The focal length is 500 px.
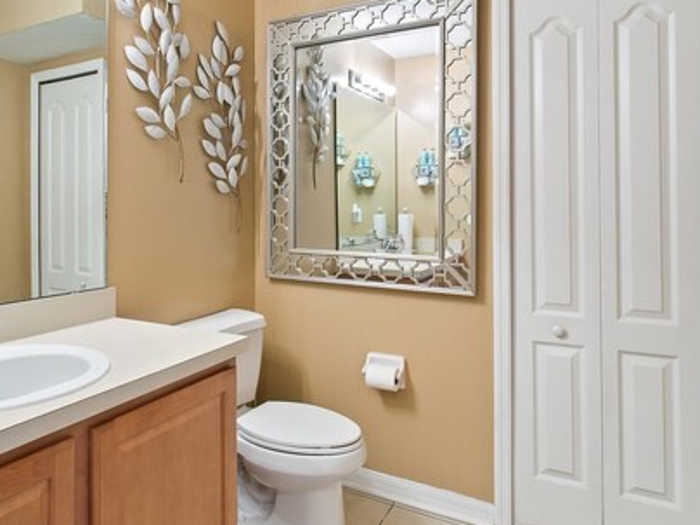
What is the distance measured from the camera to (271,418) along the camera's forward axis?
1.96m

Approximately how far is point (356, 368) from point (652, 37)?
168cm

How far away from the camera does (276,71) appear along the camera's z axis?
2.34m

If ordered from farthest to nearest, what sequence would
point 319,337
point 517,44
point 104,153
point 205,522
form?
point 319,337 → point 517,44 → point 104,153 → point 205,522

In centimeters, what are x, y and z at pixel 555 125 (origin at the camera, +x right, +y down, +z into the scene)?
(74, -51, 196)

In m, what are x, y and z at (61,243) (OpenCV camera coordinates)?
(-0.95, -0.06, 1.53)

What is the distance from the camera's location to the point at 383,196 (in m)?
2.22

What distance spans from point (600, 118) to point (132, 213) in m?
1.73

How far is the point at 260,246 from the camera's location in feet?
8.18

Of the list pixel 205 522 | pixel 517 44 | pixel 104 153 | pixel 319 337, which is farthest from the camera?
pixel 319 337

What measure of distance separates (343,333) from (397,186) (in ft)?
2.34

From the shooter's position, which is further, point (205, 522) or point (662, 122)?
point (662, 122)

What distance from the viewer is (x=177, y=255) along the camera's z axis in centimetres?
200

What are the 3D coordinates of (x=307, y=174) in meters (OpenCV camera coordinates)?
(-0.21, -0.43, 2.37)

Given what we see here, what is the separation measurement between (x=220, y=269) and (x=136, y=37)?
1051 millimetres

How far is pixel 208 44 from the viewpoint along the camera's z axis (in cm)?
207

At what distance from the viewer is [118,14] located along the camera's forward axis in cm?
162

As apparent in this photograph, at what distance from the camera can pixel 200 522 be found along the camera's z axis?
131 cm

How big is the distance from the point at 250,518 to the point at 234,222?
1246mm

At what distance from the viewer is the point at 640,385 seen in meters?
1.96

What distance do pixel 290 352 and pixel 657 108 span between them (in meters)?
1.77

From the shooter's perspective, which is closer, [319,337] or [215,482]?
[215,482]

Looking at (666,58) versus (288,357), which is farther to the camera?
(288,357)
